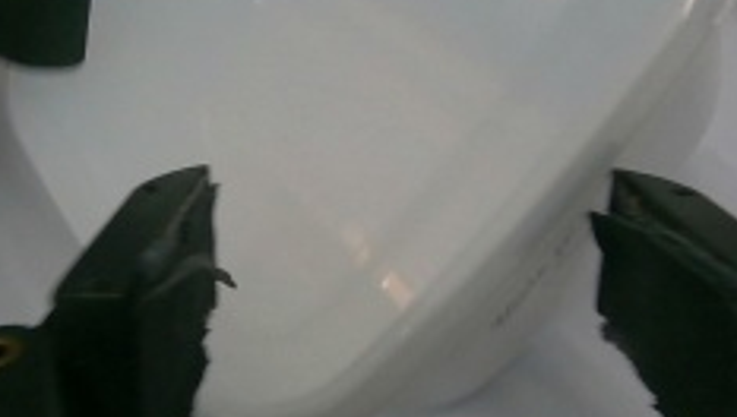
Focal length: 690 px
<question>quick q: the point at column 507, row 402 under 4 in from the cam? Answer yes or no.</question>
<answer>No.</answer>
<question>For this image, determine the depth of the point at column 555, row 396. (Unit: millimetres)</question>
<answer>148 mm.</answer>
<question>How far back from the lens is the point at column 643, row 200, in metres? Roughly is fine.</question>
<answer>0.09 m.</answer>
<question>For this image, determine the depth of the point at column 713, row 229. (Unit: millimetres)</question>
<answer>82 mm.</answer>
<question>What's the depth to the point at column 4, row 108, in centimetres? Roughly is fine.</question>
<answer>24 cm.</answer>
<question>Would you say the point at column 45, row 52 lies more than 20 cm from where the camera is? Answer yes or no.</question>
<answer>No.</answer>
